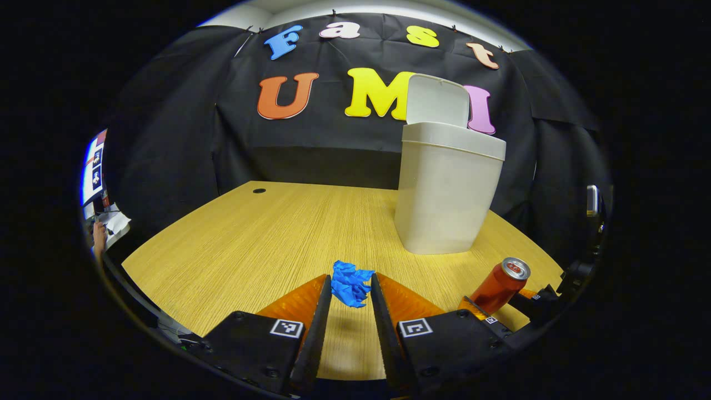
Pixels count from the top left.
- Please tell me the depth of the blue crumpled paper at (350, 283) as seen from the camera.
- I'd estimate 13.5 centimetres.
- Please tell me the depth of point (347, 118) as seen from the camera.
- I'd estimate 65.7 centimetres.
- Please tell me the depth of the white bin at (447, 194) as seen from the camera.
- I'd estimate 26.1 centimetres.
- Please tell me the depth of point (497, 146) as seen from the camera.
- I'd estimate 21.1 centimetres.
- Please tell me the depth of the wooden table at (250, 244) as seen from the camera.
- I'd estimate 29.9 centimetres.
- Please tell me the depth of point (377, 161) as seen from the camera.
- I'd estimate 71.4 centimetres.
